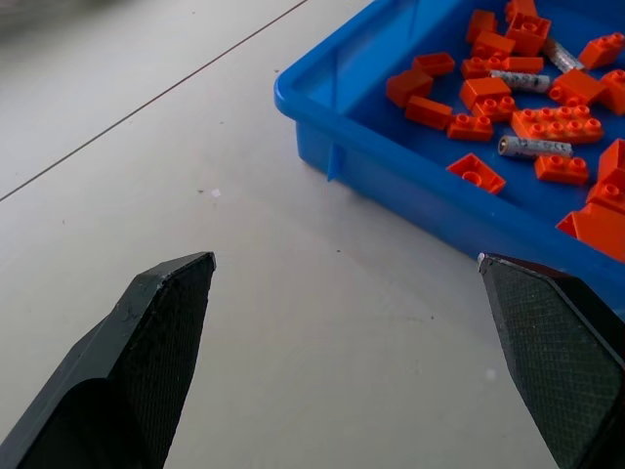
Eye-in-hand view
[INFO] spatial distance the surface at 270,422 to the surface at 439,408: 0.08 m
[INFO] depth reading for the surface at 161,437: 0.07 m
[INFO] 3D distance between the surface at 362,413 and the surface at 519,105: 0.26 m
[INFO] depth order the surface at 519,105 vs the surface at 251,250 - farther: the surface at 519,105
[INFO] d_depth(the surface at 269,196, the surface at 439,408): 0.06 m
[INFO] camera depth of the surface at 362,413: 0.18 m
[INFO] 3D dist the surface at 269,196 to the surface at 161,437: 0.19 m
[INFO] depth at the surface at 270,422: 0.17 m
